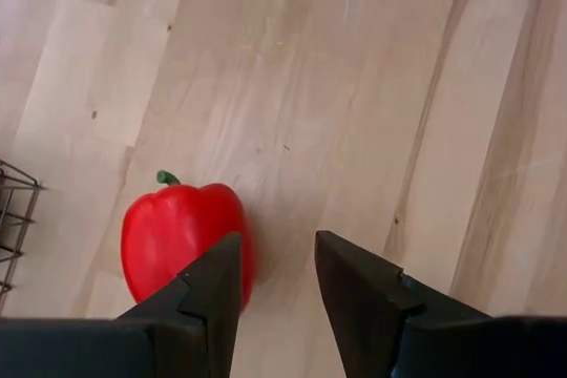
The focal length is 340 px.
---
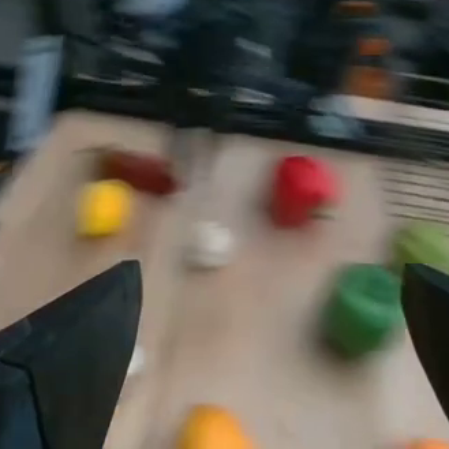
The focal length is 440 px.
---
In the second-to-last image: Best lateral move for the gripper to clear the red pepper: right.
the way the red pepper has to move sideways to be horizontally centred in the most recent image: left.
